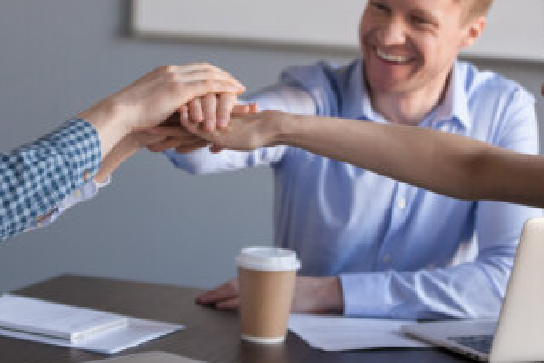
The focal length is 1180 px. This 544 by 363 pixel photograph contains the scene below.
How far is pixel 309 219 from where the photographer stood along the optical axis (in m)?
2.53

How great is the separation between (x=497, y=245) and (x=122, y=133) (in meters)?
0.87

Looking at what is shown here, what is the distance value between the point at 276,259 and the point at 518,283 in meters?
0.35

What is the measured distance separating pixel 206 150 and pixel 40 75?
64.2 inches

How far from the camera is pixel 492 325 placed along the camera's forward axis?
194 centimetres

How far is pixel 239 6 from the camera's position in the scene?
362 centimetres

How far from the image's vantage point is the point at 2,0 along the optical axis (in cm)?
386

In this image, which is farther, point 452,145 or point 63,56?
point 63,56

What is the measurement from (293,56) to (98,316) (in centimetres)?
187

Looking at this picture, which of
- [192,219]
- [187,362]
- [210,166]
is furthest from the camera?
[192,219]

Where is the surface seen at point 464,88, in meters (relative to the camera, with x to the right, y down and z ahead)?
(0.42, -0.20, 2.60)

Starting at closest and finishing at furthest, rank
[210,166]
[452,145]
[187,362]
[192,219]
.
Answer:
1. [187,362]
2. [452,145]
3. [210,166]
4. [192,219]

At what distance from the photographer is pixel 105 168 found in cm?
207

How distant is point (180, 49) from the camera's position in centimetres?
370

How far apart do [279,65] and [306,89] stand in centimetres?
106

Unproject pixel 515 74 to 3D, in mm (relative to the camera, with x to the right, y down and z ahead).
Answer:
(698, -308, 3459)

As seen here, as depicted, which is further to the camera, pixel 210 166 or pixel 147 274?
pixel 147 274

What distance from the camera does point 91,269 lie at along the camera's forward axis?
3867 mm

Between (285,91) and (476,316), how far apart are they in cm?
69

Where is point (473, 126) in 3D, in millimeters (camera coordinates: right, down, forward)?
(427, -116, 2547)

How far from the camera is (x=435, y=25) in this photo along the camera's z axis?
2437 mm

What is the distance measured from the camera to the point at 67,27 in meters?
3.82

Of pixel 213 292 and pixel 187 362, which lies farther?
pixel 213 292
